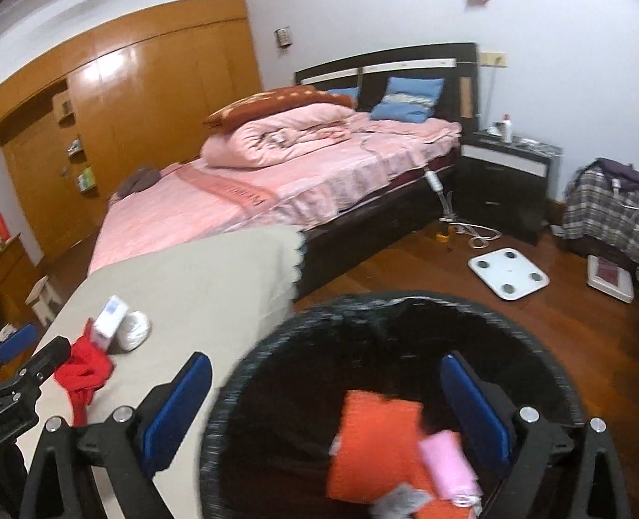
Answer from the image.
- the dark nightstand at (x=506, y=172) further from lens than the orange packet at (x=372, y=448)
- Yes
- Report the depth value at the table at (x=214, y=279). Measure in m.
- Roughly 0.440 m
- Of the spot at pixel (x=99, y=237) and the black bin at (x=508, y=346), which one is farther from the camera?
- The spot at pixel (x=99, y=237)
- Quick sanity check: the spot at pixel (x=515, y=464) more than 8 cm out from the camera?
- No
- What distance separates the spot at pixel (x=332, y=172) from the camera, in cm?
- Roughly 105.0 cm
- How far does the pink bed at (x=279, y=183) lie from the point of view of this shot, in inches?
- Roughly 39.8 in
